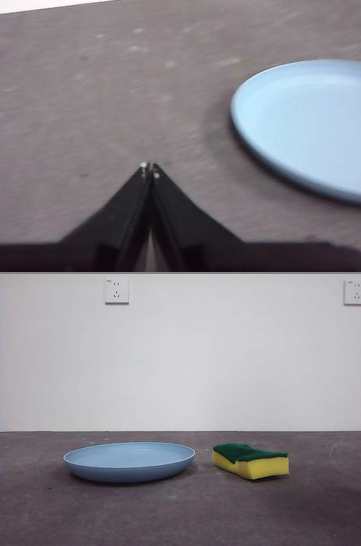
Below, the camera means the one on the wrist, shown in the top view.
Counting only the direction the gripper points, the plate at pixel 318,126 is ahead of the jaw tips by 196 mm.
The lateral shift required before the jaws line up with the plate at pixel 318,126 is 157 mm to the right.
